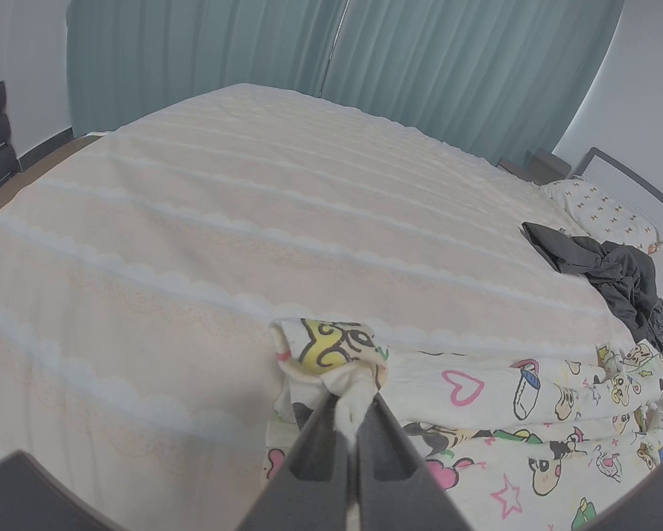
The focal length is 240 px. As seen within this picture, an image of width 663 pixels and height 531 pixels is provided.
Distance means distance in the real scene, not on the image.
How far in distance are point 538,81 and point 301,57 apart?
57.18 inches

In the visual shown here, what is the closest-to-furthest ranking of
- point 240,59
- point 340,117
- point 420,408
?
point 420,408, point 340,117, point 240,59

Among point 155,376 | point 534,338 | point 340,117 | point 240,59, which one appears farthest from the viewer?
point 240,59

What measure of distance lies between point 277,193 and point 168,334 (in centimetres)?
18.7

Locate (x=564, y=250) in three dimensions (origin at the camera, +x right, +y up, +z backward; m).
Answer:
(0.445, 0.028, -0.336)

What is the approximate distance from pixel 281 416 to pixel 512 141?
1954 mm

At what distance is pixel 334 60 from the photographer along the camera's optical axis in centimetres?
96.6

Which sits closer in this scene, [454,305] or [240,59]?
[454,305]

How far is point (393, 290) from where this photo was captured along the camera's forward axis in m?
0.200

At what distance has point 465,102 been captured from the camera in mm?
1088

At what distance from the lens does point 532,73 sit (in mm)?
898

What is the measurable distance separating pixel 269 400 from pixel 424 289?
0.523ft

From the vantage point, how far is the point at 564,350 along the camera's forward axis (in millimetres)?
195

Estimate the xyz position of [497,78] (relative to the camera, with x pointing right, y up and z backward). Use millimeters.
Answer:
(941, 1088, -962)

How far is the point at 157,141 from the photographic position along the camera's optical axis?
0.983 feet

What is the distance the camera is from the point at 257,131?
1.320 ft

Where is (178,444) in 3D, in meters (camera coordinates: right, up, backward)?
(-0.075, -0.085, -0.088)

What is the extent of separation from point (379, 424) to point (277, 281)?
0.430 ft

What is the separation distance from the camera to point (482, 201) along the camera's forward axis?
1.542 ft

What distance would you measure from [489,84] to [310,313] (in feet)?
5.383

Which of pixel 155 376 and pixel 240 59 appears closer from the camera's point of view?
pixel 155 376

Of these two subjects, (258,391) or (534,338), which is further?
(534,338)

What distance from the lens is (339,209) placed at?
0.273 m
